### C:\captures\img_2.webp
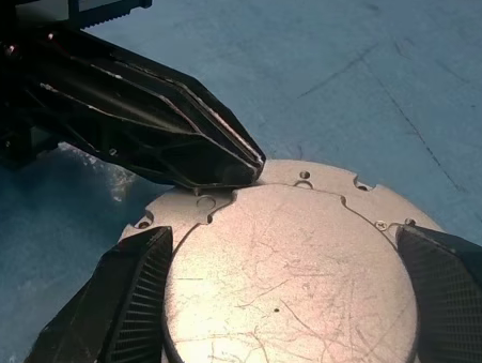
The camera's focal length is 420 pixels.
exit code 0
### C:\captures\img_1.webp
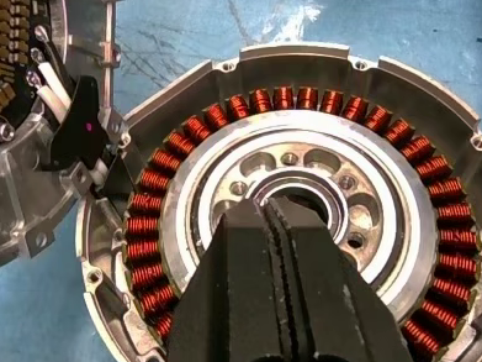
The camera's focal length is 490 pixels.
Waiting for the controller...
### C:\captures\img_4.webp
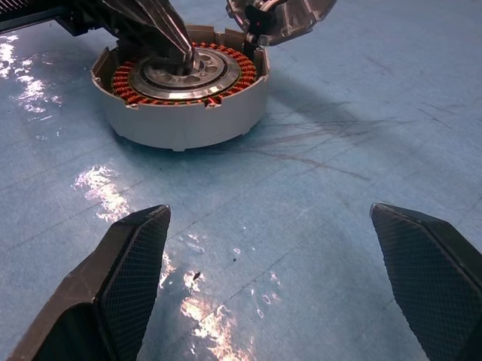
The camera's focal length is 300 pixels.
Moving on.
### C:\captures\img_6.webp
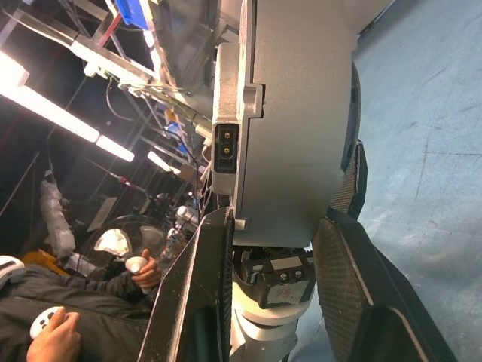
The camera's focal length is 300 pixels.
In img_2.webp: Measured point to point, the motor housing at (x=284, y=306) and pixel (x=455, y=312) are 33 mm apart.
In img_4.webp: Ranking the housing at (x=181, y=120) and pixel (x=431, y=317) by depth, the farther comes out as the housing at (x=181, y=120).
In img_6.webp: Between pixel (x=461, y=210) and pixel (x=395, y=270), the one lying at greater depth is pixel (x=461, y=210).
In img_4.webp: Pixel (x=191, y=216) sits 137 mm from the camera.
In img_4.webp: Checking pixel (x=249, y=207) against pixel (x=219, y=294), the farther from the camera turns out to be pixel (x=249, y=207).
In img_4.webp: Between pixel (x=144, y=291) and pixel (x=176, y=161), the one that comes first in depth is pixel (x=144, y=291).
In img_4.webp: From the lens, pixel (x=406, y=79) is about 220 mm away.
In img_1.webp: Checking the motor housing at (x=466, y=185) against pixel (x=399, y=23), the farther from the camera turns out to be pixel (x=399, y=23).
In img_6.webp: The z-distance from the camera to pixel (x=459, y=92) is 273 mm.
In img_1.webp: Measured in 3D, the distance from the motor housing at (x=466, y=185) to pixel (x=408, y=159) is 15 mm.
